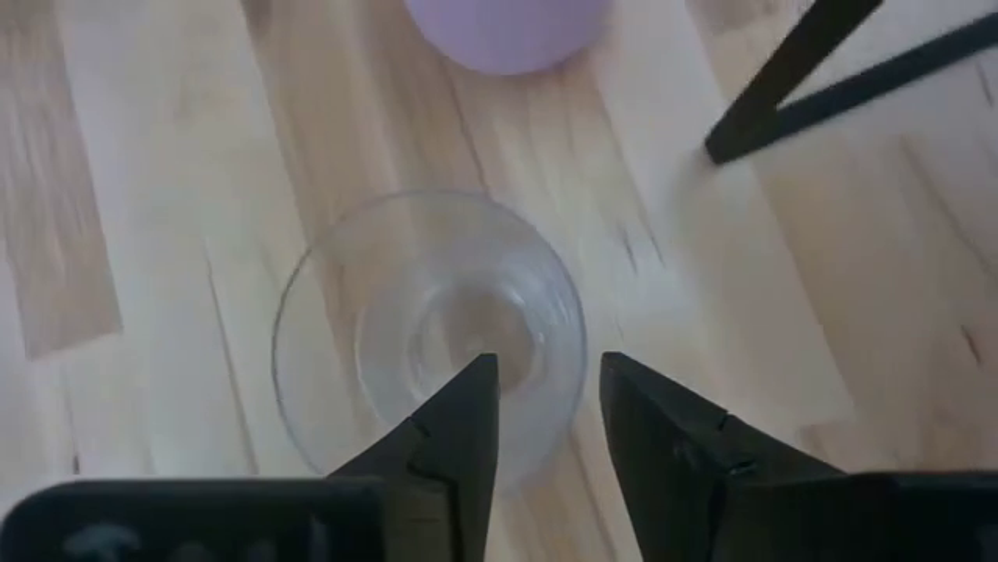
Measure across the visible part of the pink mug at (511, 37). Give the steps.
Actual size ≈ 6.8 cm
Endpoints: (426, 37), (594, 37)
Size in the image = 594 - 426 = 168 px
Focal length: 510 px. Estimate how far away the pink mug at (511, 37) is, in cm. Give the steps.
Distance = focal length · actual size / size in the image = 510 · 6.8 / 168 = 20.6 cm
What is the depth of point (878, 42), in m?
0.19
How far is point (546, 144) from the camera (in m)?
0.20
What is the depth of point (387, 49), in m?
0.21
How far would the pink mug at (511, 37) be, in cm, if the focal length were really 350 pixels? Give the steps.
Distance = focal length · actual size / size in the image = 350 · 6.8 / 168 = 14.2 cm
